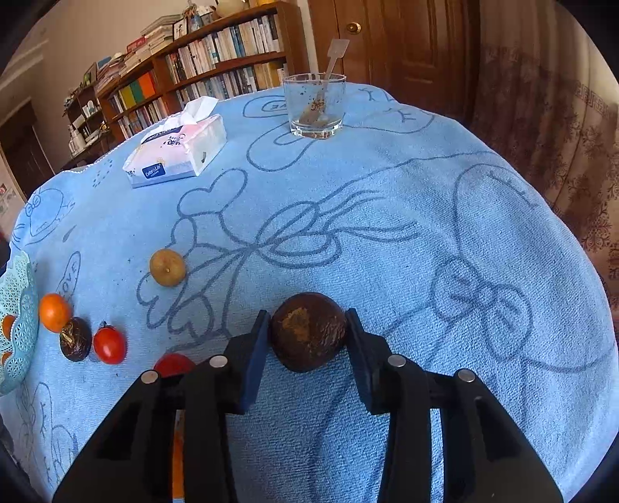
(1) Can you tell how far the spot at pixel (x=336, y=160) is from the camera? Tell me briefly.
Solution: The depth is 8.6in.
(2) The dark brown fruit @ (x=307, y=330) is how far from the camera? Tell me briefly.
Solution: Approximately 4.0in.
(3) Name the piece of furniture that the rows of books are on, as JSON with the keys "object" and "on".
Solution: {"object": "books", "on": "bookshelf"}
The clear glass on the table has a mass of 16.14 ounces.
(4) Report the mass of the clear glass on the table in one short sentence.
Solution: The clear glass has a mass of 16.14 ounces.
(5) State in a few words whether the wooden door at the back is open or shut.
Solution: shut
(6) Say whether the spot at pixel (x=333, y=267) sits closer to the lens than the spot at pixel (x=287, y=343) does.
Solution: No.
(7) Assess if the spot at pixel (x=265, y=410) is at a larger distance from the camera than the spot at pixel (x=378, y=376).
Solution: Yes.
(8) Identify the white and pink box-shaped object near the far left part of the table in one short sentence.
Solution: It is a pack of tissues.
